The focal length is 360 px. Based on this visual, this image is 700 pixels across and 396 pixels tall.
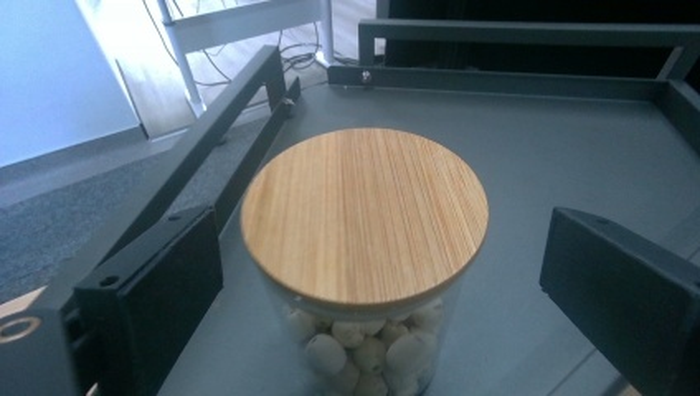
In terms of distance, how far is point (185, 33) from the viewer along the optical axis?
1.492 meters

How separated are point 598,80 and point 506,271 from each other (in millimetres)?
206

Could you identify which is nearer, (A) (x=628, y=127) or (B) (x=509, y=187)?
(B) (x=509, y=187)

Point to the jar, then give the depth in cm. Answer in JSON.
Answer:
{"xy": [364, 248], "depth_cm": 8.6}

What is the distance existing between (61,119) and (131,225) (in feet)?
5.142

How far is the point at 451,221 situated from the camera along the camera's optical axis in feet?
0.298

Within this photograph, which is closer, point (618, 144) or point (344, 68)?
point (618, 144)

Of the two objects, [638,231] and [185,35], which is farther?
[185,35]

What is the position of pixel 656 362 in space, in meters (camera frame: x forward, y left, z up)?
(0.062, -0.053, -0.029)

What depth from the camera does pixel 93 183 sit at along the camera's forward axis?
1.337 metres

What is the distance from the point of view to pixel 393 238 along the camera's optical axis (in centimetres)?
8.8

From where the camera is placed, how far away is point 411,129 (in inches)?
10.71

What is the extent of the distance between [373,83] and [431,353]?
0.831 ft

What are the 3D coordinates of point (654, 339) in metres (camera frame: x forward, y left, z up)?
(0.062, -0.053, -0.025)

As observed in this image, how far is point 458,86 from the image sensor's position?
12.08 inches

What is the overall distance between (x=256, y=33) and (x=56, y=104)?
2.821 feet

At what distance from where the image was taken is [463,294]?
0.172 m

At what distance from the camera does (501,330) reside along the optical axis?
0.158 meters
